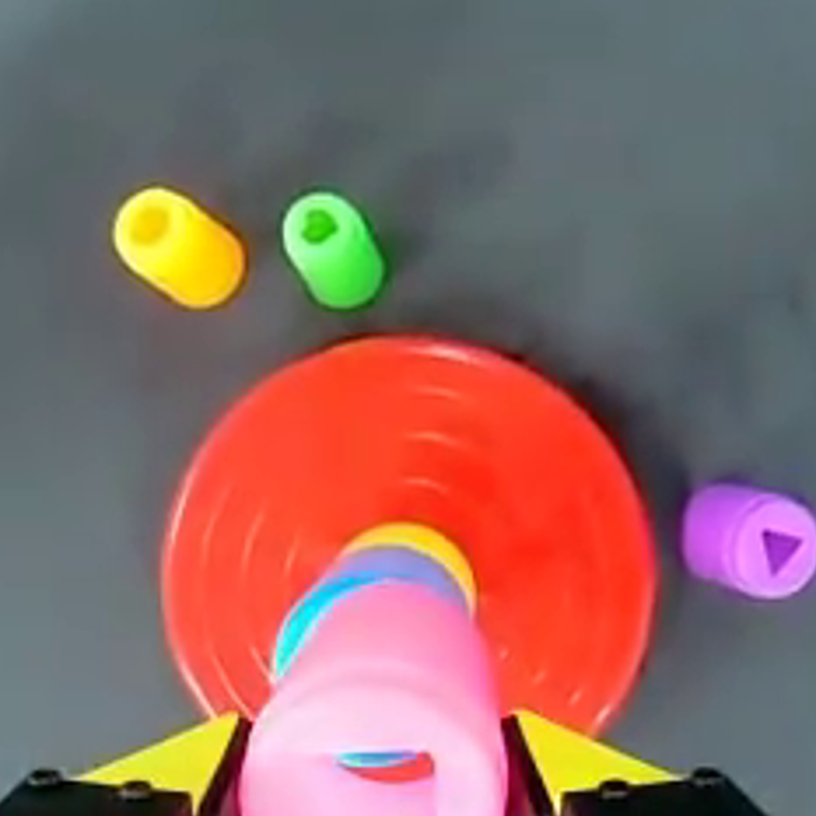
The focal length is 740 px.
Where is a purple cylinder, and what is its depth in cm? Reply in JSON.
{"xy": [751, 541], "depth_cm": 20.3}
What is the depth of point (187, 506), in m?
0.245
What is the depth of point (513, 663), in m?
0.235
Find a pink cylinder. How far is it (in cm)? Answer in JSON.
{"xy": [386, 674], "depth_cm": 8.8}
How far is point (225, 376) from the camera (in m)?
0.267
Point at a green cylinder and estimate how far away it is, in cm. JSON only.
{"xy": [330, 250], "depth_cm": 21.1}
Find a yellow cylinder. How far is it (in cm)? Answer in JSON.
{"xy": [169, 236], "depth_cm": 21.4}
